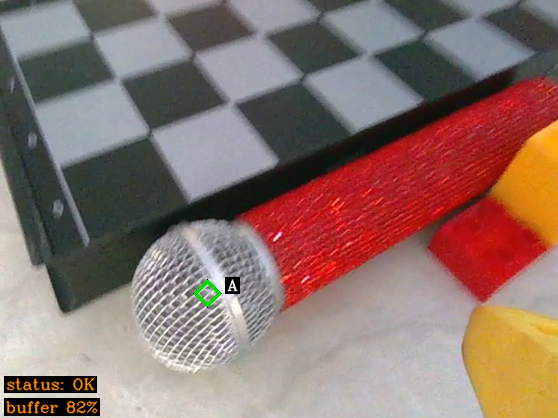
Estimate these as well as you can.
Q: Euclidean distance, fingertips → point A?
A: My estimate: 5.4 cm.
